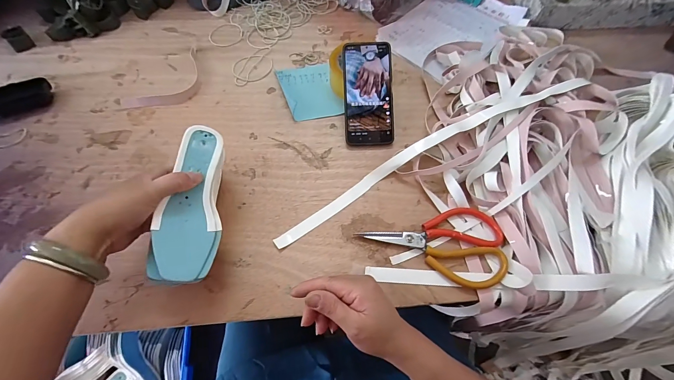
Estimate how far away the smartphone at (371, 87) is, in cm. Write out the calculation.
Opposite edges: (366, 42), (369, 145)
Actual size across the view ≈ 16.7 cm
Size in the image = sqrt((369 - 366)^2 + (145 - 42)^2) = 103 px
Focal length ≈ 290 px
Depth = focal length * actual size / size in the image = 290 * 16.7 / 103 = 47.0 cm
